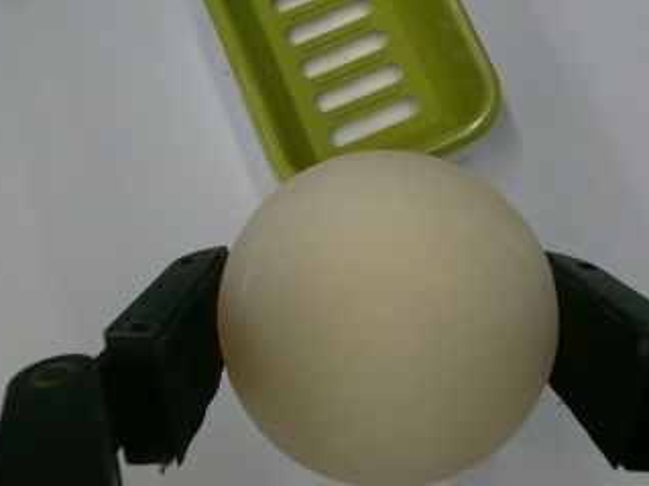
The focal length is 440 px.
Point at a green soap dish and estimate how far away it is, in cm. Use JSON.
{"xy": [363, 72], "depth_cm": 19.9}
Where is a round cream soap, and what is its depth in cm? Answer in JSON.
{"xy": [387, 301], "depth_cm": 7.5}
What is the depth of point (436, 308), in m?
0.075
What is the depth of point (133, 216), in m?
0.209
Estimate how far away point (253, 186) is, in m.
0.206
